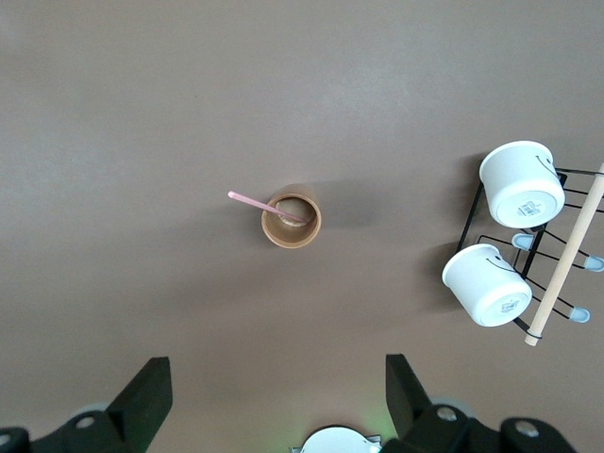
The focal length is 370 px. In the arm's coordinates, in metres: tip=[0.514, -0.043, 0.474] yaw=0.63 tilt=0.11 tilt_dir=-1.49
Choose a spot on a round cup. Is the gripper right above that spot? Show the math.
Round cup: pixel (525, 193)
Where the gripper would land: (310, 208)
Offset right in the image ~ 0.274 m
Offset up in the image ~ 0.038 m
Image right, in the arm's axes = (cos(yaw), sin(yaw)) = (cos(0.63), sin(0.63)) = (0.808, 0.589)
Image up, in the arm's axes = (-sin(yaw), cos(yaw)) = (-0.589, 0.808)
Move = offset right * image right + offset up * image up = 0.274 * (0.808, 0.589) + 0.038 * (-0.589, 0.808) = (0.199, 0.192) m
New position = tip + move = (0.514, -0.043) + (0.199, 0.192) = (0.713, 0.149) m
Length of the move = sqrt(0.199**2 + 0.192**2) = 0.277 m
Lined up (within 0.02 m)? 0.277 >= 0.02, so no
